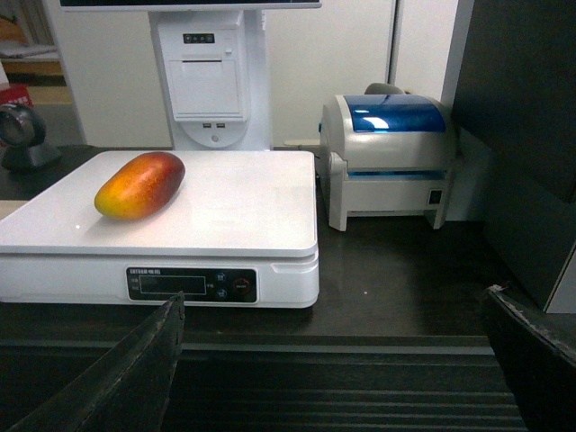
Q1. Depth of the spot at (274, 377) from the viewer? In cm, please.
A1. about 39.8 centimeters

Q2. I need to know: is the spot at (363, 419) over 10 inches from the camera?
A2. yes

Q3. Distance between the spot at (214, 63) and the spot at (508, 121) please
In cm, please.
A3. about 41.8 centimeters

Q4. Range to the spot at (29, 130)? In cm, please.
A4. about 73.3 centimeters

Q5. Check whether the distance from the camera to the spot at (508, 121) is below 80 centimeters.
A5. yes

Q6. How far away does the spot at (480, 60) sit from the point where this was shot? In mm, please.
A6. about 416 millimeters

